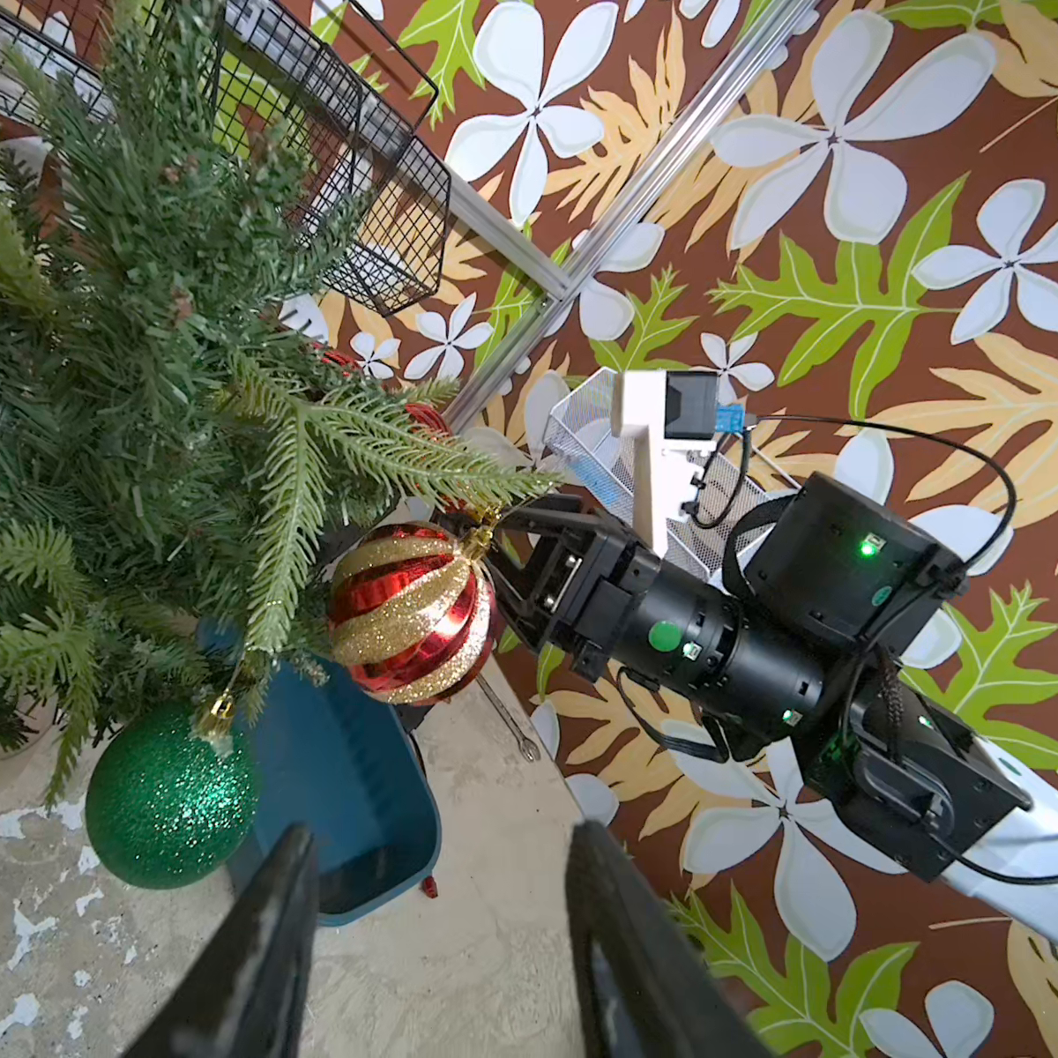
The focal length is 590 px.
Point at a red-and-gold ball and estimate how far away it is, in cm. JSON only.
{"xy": [410, 585], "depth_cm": 23.4}
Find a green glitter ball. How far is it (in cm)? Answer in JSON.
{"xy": [169, 806], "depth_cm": 18.8}
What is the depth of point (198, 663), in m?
0.266
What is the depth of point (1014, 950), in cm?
52.7
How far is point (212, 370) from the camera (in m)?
0.191
